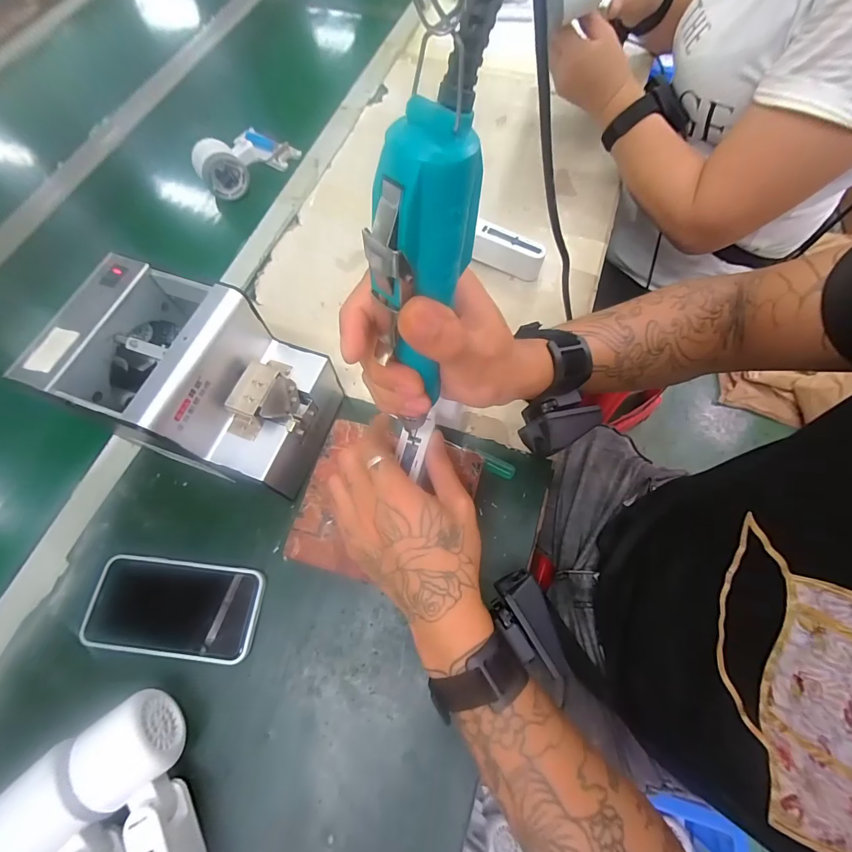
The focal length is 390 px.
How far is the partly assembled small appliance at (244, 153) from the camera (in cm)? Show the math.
Edge pixels: (212, 194), (291, 146)
True span across the view: about 13.2 cm
Span in the image = sqrt((291 - 212)^2 + (194 - 146)^2) = 92 px
Distance = focal length * true span / span in the image = 390 * 13.2 / 92 = 56.0 cm
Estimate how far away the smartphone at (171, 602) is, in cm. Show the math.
Edge pixels: (89, 601), (257, 621)
True span across the view: about 14.7 cm
Span in the image = sqrt((257 - 89)^2 + (621 - 601)^2) = 169 px
Distance = focal length * true span / span in the image = 390 * 14.7 / 169 = 33.9 cm
